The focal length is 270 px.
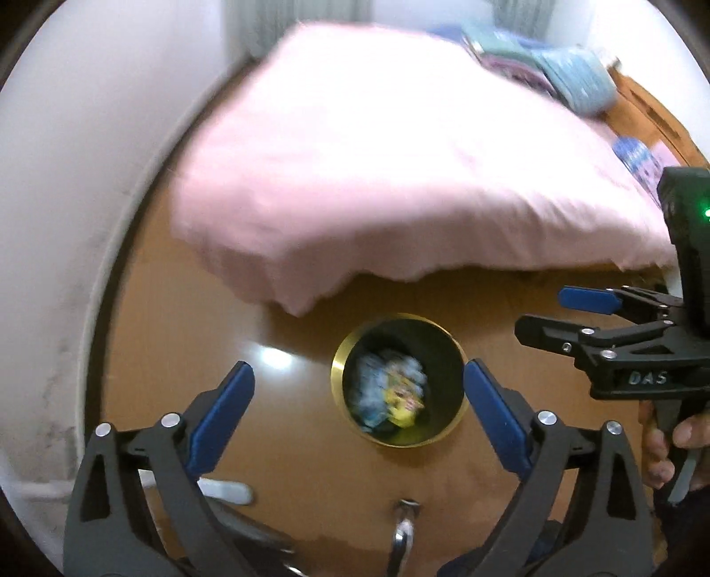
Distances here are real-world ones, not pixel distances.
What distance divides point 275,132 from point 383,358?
55.7 centimetres

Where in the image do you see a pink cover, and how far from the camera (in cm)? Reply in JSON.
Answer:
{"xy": [400, 169], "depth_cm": 42.5}

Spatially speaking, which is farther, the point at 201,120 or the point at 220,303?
the point at 201,120

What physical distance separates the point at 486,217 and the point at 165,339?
884 millimetres

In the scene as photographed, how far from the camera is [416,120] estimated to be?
53.7 cm

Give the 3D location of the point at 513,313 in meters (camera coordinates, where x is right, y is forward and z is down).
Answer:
(0.524, 0.798, 0.082)

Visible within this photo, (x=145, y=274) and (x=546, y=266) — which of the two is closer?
(x=546, y=266)

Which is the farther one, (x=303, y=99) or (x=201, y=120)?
(x=201, y=120)

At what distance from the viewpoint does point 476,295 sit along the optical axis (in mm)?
817

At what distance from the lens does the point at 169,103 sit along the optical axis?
2.812 ft

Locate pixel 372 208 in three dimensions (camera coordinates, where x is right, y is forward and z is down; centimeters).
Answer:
(2.6, 38.8, -11.8)

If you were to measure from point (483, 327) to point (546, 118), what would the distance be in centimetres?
92.0

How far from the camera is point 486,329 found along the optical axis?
2.516 ft

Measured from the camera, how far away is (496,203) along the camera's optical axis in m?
0.415

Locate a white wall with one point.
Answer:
(80, 200)

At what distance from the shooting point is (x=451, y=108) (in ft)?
1.993

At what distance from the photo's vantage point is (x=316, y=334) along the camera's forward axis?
72.7 cm

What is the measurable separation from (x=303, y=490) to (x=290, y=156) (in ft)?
2.427

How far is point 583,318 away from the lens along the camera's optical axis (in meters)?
0.806
